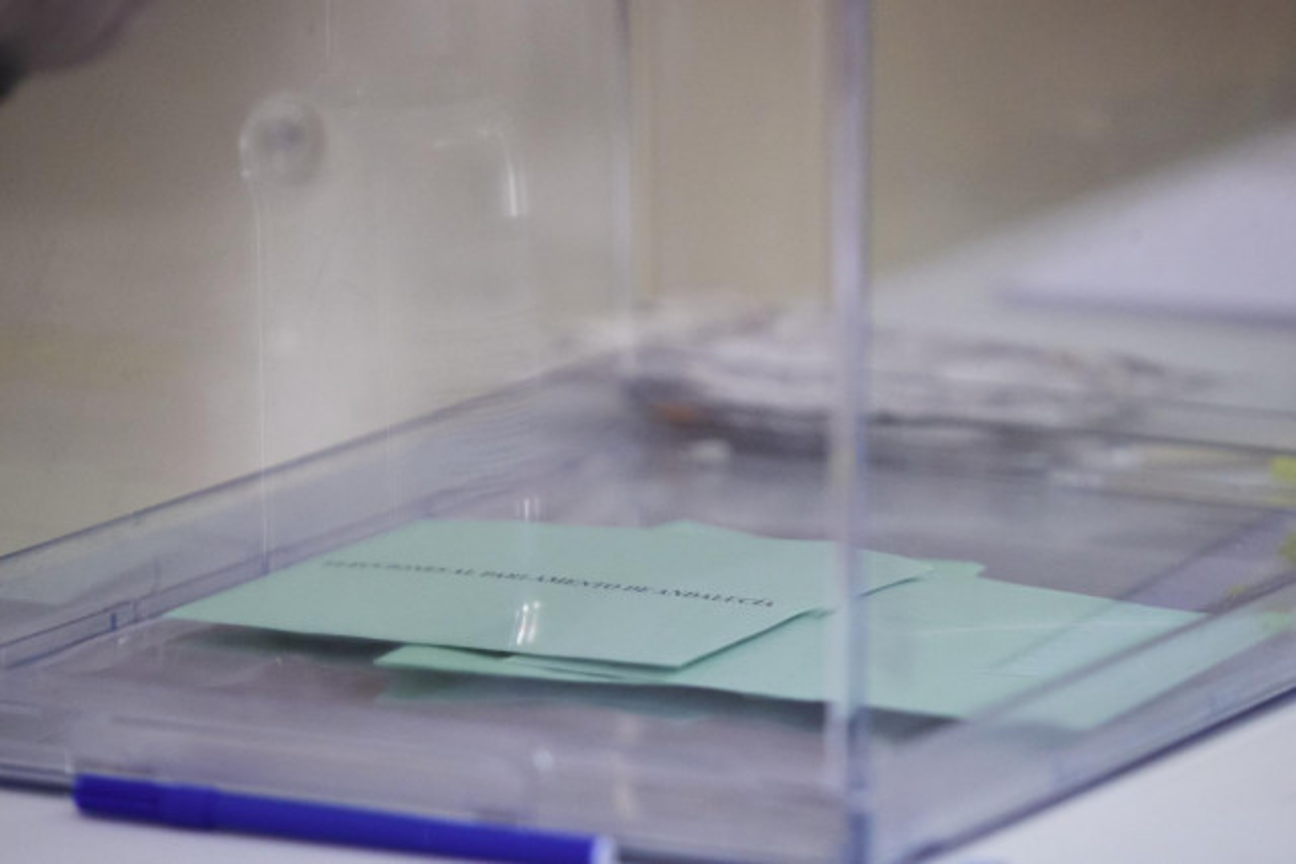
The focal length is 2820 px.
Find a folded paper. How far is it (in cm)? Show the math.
Location: (548, 589)
Edge pixels: (171, 613), (925, 570)
Size in the image = √((925 − 171)² + (613 − 570)²) = 755 px
Real size ≈ 19.5 cm
Depth = focal length × real size ÷ size in the image = 2820 × 19.5 ÷ 755 = 72.8 cm
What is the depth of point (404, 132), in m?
0.836
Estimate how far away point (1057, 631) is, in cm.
71.2
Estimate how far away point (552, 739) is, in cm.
65.6
